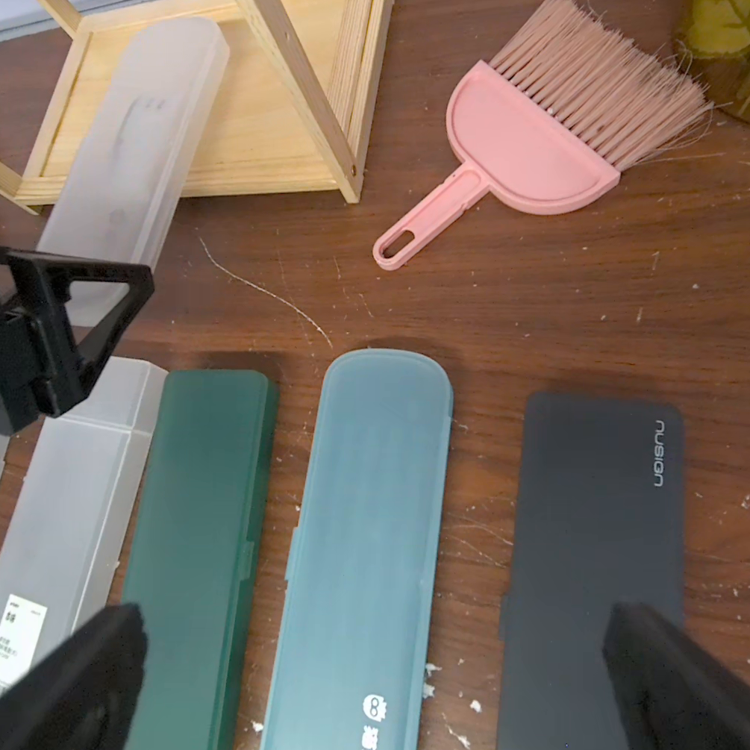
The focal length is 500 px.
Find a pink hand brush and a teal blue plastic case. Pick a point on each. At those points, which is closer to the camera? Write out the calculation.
Pink hand brush: at (573, 107), depth ~ 31.1 cm
Teal blue plastic case: at (344, 697), depth ~ 24.1 cm
Depths: 24.1 < 31.1
Closer: teal blue plastic case
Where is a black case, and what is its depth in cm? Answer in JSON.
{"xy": [598, 554], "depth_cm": 22.1}
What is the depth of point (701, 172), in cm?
28.1
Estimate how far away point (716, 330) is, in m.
0.255
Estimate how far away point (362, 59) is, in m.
0.365
